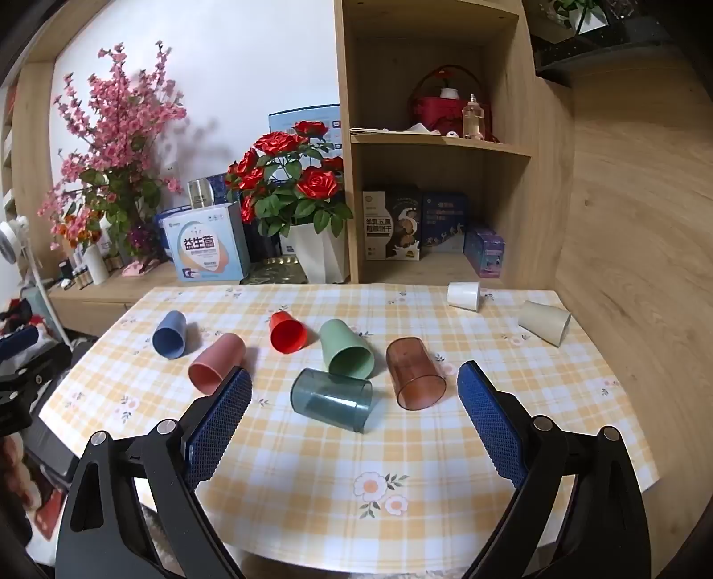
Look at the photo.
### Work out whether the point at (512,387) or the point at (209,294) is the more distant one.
the point at (209,294)

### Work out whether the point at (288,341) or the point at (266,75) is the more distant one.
the point at (266,75)

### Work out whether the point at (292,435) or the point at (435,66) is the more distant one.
the point at (435,66)

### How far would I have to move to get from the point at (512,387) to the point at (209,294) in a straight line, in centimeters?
about 73.8 cm

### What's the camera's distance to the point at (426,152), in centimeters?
about 79.8 cm

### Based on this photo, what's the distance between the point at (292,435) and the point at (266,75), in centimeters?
about 107.2 cm

